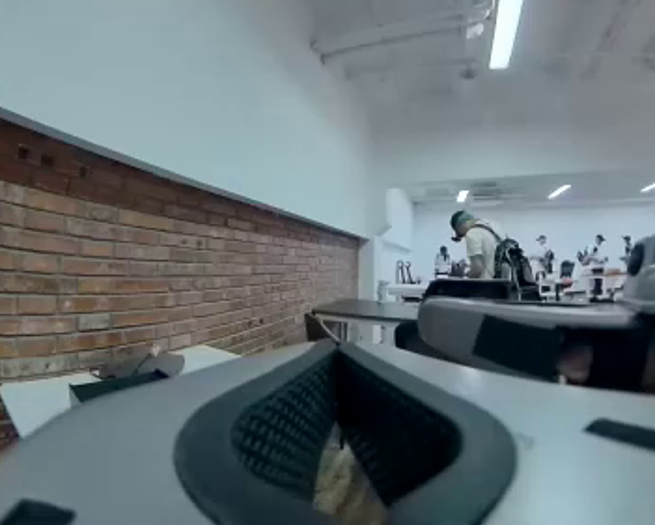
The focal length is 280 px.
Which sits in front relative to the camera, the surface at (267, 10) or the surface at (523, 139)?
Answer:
The surface at (267, 10)
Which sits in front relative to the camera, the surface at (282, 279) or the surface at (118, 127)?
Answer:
The surface at (118, 127)
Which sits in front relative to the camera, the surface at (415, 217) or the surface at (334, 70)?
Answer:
The surface at (334, 70)
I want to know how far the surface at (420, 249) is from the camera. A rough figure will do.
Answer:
6.7 metres
